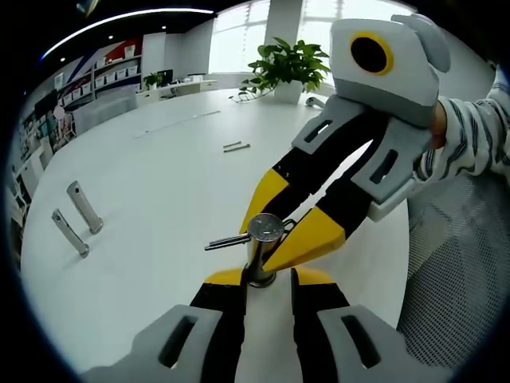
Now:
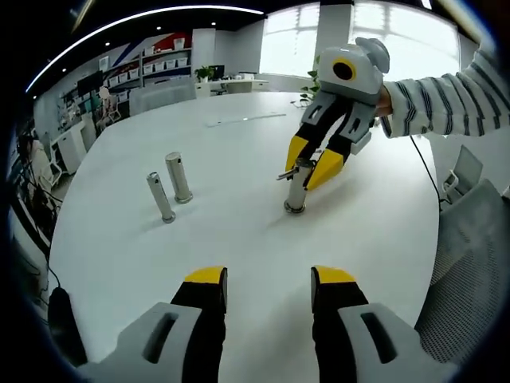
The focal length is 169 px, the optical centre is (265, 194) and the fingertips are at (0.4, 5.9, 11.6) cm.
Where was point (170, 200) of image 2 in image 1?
[83, 233]
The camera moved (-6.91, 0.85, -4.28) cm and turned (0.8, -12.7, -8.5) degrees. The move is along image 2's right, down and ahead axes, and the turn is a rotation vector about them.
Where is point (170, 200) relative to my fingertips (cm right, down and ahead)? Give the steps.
In image 1: (83, 233)
Lens distortion: too large to triangulate
Depth ≈ 20.5 cm
Right of the camera ≈ -13.0 cm
Down from the camera ≈ 0.8 cm
From the fingertips = (right, down, depth) − fingertips = (-13.0, 0.8, 20.5) − (0.4, 5.9, 11.6) = (-13.4, -5.1, 8.9) cm
Between the fingers? no
